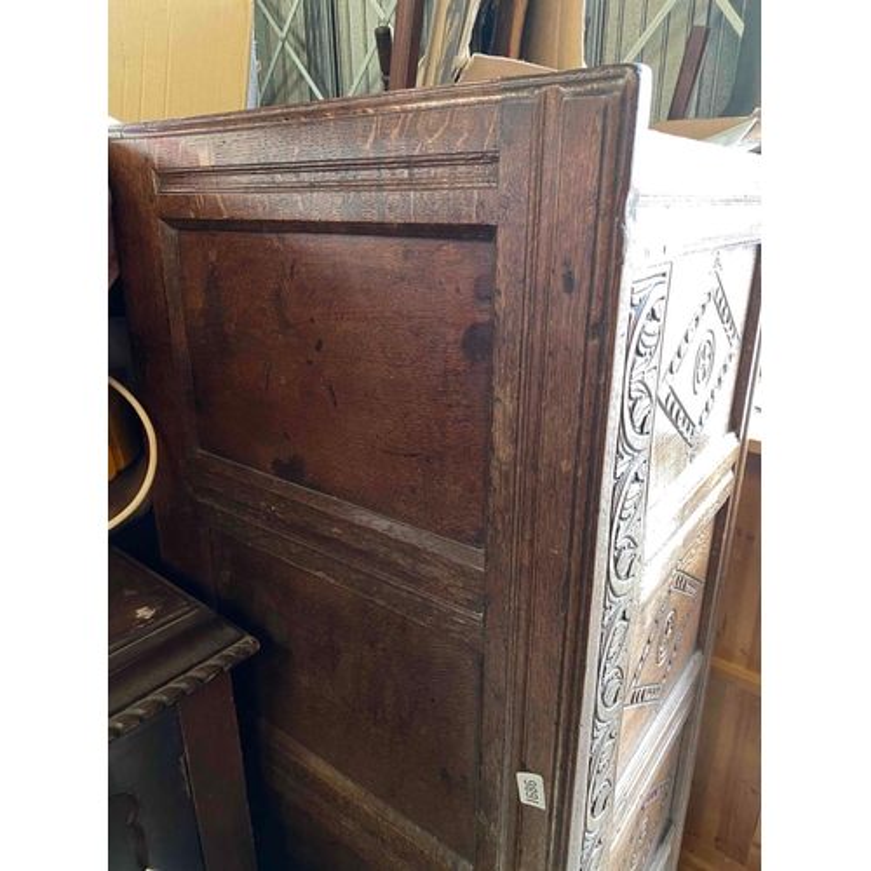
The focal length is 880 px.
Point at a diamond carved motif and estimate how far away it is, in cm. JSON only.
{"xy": [701, 364], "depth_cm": 123.5}
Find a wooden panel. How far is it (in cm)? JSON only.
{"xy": [361, 688], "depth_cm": 126.2}
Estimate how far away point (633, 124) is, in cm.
85.3
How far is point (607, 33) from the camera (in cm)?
166.7
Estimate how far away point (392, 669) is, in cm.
120.2
